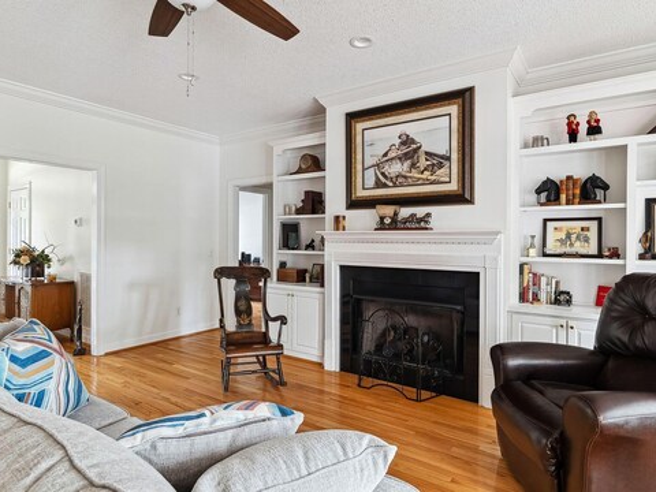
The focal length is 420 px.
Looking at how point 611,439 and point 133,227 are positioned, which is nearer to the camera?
point 611,439

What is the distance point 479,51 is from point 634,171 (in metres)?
1.40

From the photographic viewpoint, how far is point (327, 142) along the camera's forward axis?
4.12m

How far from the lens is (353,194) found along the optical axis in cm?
398

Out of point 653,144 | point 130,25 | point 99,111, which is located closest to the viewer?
point 130,25

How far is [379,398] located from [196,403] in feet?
4.70

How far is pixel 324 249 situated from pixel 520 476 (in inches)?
99.6

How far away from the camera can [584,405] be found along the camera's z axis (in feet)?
5.36

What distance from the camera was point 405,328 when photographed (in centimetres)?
375

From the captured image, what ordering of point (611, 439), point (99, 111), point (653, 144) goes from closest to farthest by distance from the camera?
1. point (611, 439)
2. point (653, 144)
3. point (99, 111)

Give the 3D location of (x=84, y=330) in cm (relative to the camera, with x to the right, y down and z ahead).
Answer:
(-305, 105, 504)

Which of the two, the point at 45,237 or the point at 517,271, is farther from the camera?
the point at 45,237

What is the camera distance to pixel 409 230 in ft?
11.7

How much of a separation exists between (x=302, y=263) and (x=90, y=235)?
260cm

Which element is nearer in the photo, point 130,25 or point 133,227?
point 130,25

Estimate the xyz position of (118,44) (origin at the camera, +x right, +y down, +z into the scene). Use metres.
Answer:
(-1.50, -1.44, 2.90)

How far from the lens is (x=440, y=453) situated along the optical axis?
2518mm

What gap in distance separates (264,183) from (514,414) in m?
4.02

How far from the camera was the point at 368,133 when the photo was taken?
386 centimetres

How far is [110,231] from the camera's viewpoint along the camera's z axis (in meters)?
4.51

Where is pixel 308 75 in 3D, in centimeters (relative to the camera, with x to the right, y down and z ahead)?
(-17, -144, 352)

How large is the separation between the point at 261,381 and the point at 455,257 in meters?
1.98

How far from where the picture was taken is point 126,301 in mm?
4701
